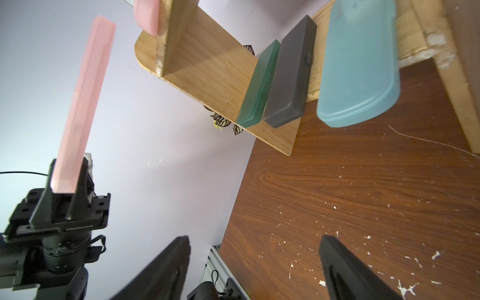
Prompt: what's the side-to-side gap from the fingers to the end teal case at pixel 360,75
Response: Approximately 10.5 centimetres right.

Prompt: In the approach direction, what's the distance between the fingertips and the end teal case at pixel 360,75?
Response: The end teal case at pixel 360,75 is 11.8 centimetres ahead.

